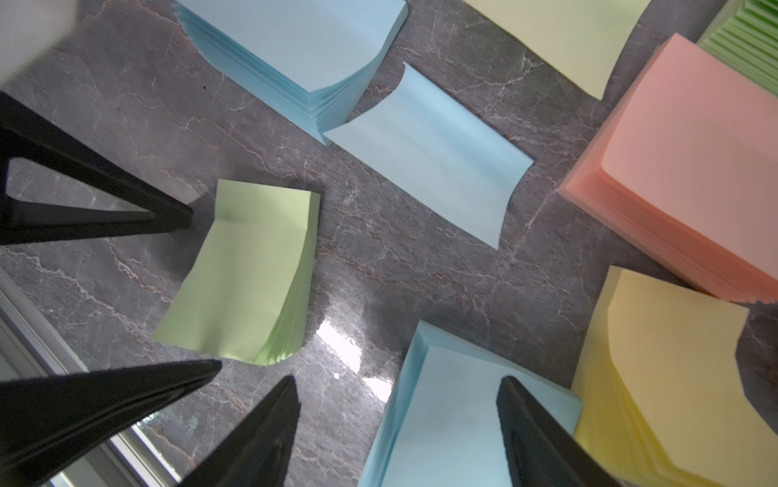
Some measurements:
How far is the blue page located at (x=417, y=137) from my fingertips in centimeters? approx 10.8 cm
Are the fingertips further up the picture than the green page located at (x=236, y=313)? no
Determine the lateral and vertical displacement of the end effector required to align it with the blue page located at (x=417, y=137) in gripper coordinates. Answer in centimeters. 1.0 cm to the right, 6.7 cm up
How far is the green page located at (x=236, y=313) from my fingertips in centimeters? approx 8.8 cm
